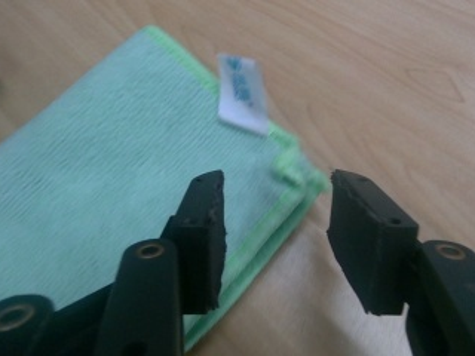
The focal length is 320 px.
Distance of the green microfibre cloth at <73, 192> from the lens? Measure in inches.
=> 5.1in
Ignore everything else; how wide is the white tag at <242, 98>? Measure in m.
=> 0.022m
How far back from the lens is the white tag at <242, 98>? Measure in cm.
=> 16.0cm
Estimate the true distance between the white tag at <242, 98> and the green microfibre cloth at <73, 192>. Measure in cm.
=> 8.7cm
